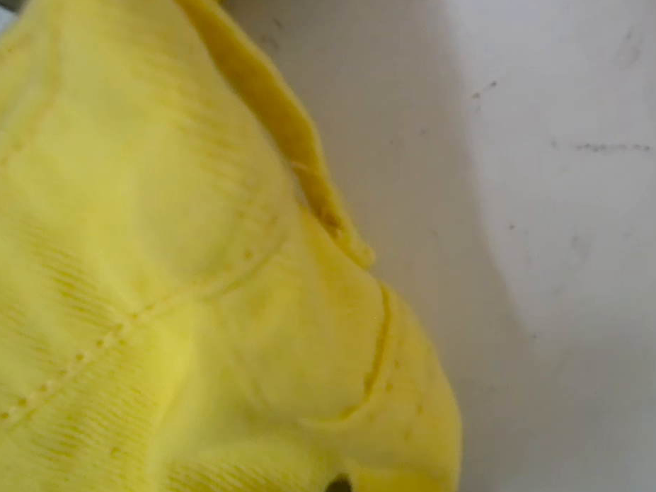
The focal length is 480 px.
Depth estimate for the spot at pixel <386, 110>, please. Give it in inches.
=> 3.4
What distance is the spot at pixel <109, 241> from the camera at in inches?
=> 3.4
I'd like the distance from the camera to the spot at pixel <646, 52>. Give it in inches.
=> 3.1
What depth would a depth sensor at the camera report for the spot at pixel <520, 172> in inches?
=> 3.3
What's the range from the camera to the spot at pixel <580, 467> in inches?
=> 3.6
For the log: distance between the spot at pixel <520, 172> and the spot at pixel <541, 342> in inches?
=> 1.3
